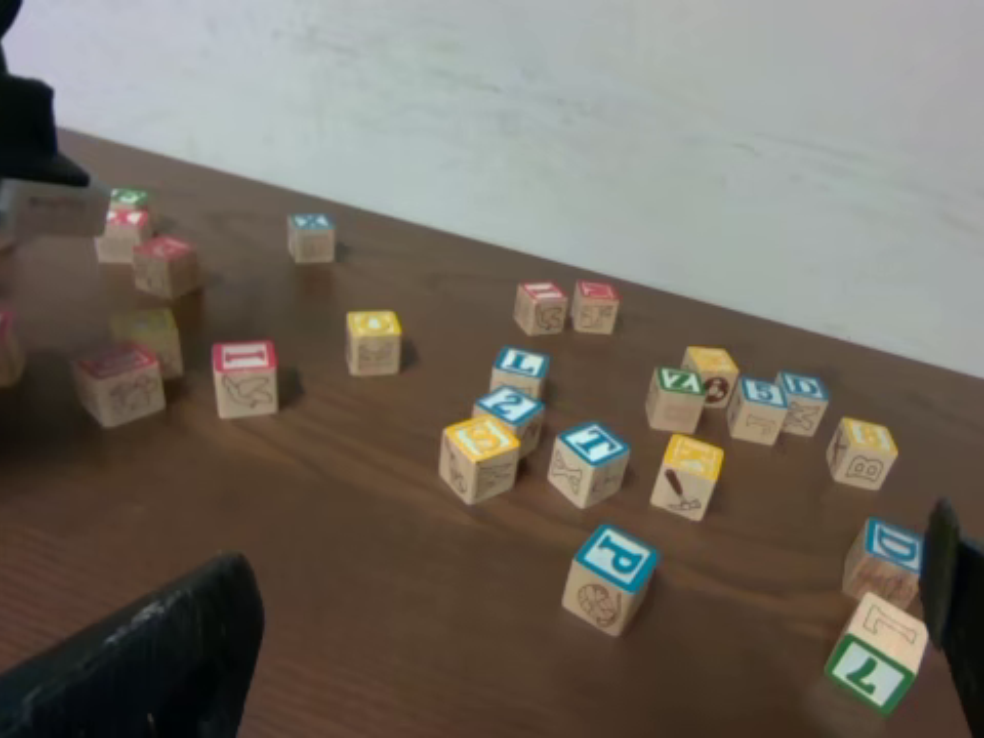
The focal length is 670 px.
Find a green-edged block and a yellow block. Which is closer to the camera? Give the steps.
Green-edged block: pixel (866, 673), depth ~ 28.4 cm
Yellow block: pixel (698, 458), depth ~ 36.2 cm
Comparison: 28.4 < 36.2
Closer to the camera: green-edged block
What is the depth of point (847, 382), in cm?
54.5
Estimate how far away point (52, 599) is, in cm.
25.6
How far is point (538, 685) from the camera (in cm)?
26.7
